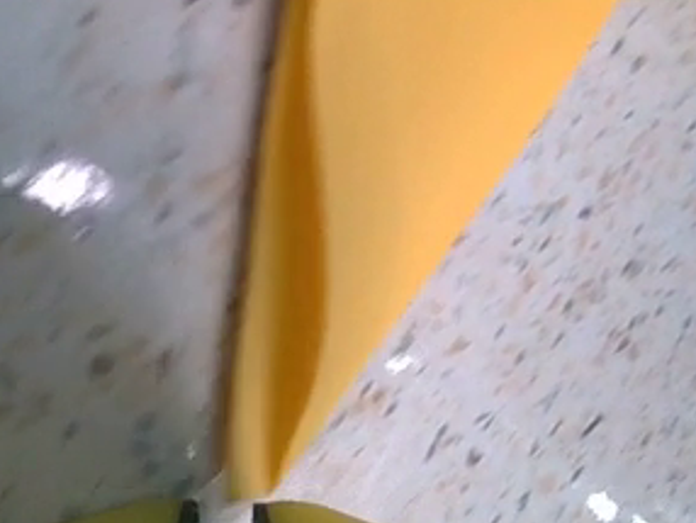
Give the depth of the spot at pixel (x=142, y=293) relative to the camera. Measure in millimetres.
Estimated at 78 mm.
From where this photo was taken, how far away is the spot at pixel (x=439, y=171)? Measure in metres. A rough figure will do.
It's 0.10 m away.
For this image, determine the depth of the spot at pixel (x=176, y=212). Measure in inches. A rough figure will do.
3 in, roughly.
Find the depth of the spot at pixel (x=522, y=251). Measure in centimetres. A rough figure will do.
About 12 cm from the camera.
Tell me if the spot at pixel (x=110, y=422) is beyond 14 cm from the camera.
Nope
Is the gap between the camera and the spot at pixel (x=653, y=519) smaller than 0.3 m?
Yep
